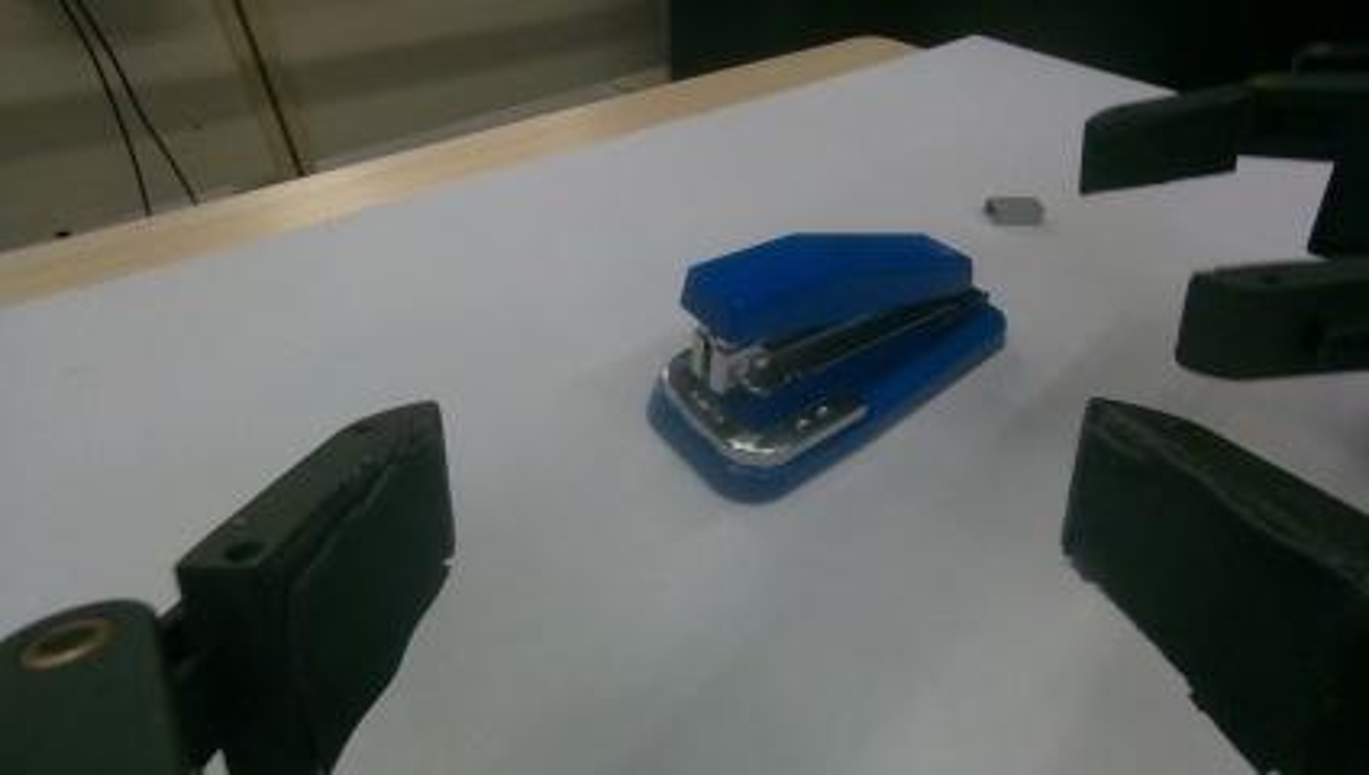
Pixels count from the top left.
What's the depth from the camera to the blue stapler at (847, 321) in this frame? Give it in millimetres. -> 222 millimetres
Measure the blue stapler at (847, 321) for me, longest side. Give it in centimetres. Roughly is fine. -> 11 centimetres
